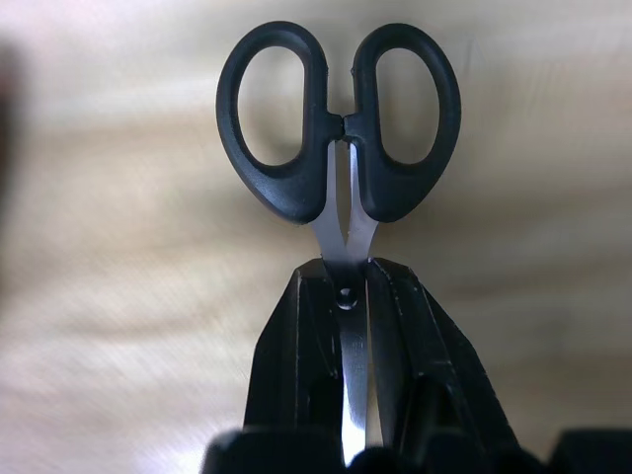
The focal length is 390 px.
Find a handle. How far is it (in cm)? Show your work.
Position in the image: (292, 188)
Edge pixels: (254, 28), (305, 222)
Size in pixels = √((305 - 254)² + (222 - 28)²) = 201 px
True size ≈ 5.0 cm
Distance = focal length · true size / size in pixels = 390 · 5.0 / 201 = 9.7 cm
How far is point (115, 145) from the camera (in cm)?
13.5
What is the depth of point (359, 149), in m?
0.091
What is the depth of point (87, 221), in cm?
13.4
